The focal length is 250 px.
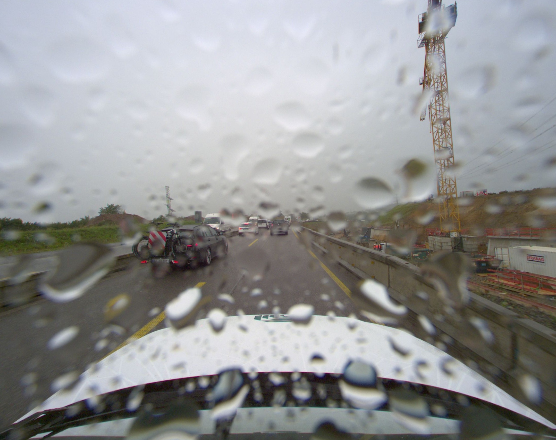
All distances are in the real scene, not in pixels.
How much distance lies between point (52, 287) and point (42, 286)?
7.6 inches

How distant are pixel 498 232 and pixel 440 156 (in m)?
18.1

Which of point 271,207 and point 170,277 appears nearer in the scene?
point 170,277

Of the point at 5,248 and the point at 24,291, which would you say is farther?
the point at 5,248

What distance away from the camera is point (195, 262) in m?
7.02

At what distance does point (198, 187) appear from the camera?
7.11 metres

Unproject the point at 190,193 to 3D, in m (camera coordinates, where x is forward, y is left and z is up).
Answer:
(7.07, 2.51, 0.73)

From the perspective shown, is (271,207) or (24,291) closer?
(24,291)

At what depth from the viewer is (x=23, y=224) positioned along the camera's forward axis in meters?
72.9

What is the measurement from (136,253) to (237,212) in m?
18.9

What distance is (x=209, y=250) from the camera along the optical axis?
7.75 metres

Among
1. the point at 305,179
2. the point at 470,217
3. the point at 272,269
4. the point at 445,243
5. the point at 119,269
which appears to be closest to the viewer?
the point at 119,269

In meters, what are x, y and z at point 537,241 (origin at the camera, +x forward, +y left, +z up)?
(34.24, -34.38, -2.87)

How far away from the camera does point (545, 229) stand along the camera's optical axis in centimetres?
3626

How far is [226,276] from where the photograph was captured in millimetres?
7232

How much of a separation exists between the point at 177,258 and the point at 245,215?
1853 centimetres

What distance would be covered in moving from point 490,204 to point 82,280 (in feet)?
318

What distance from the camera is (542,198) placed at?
63.3 meters

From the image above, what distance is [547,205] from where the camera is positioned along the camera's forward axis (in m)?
59.5

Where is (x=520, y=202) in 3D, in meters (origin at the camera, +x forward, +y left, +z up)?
(68.45, -64.42, 4.64)

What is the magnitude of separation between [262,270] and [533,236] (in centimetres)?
4349

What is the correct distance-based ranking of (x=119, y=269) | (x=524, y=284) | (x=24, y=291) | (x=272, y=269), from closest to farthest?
(x=24, y=291) → (x=119, y=269) → (x=272, y=269) → (x=524, y=284)

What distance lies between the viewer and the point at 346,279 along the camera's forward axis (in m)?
6.92
